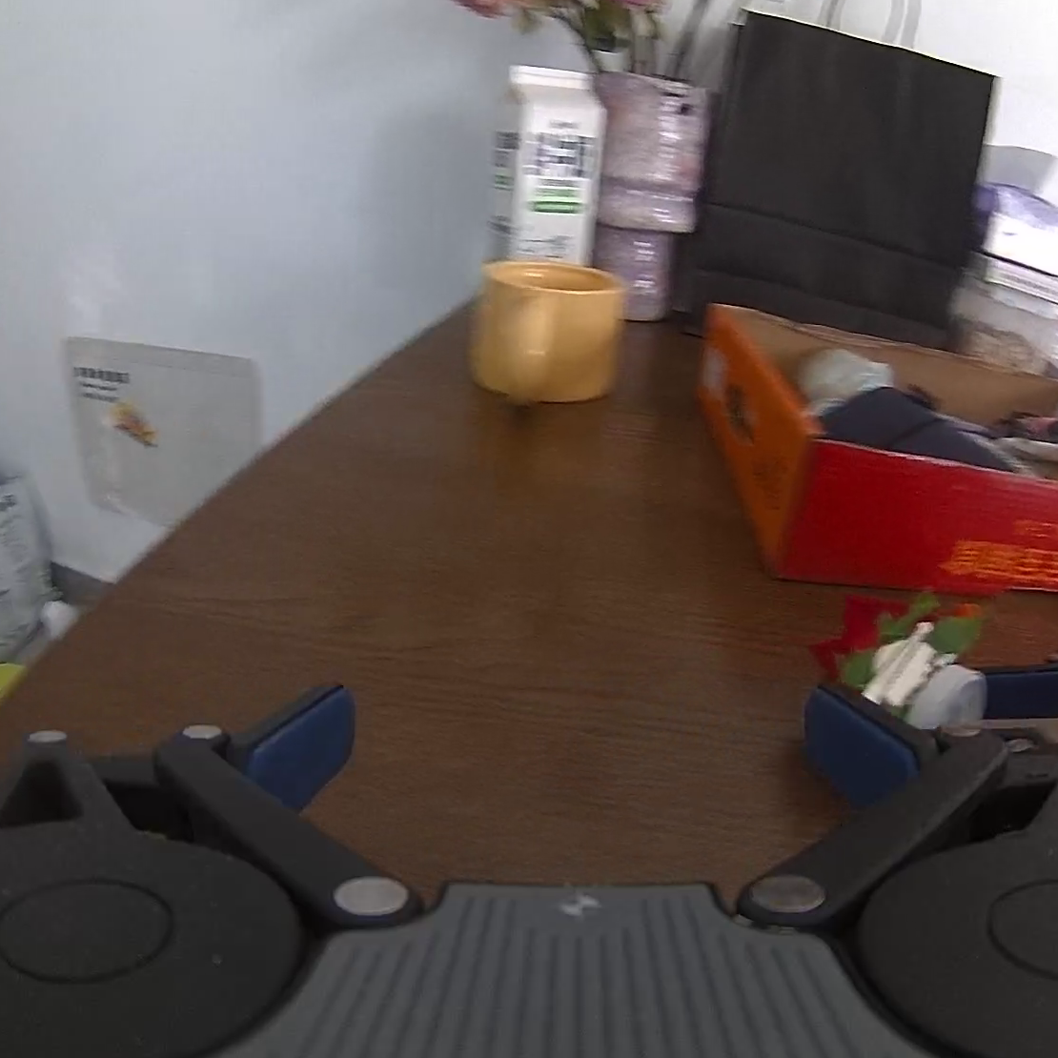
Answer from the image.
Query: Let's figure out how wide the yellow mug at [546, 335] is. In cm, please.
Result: 9.7 centimeters
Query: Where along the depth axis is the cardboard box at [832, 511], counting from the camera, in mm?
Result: 291 millimeters
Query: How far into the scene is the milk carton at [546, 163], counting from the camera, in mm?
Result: 556 millimeters
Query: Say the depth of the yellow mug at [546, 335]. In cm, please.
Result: 40.1 centimeters
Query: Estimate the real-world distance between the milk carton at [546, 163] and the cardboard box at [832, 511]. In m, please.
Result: 0.422 meters
